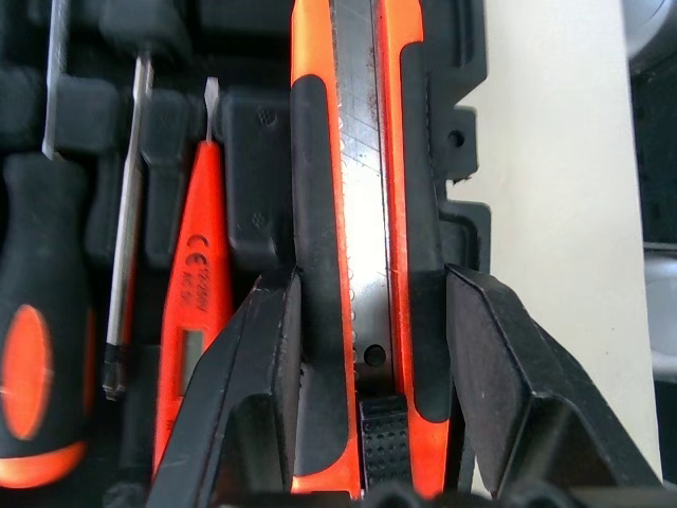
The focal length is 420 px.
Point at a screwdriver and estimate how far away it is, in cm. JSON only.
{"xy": [198, 304], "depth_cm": 10.6}
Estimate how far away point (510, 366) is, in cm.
6.5
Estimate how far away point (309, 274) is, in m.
0.103
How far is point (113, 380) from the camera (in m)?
0.104
